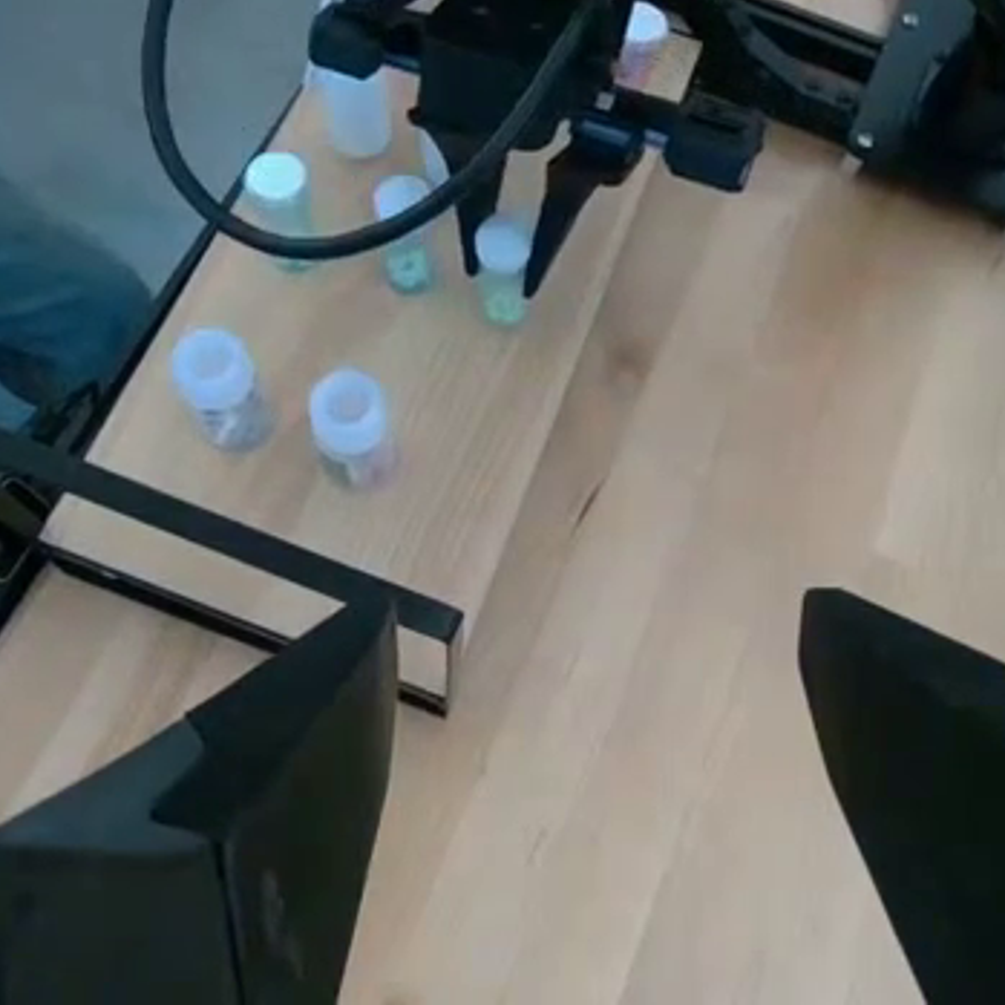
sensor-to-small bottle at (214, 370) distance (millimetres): 389
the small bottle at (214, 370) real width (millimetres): 29
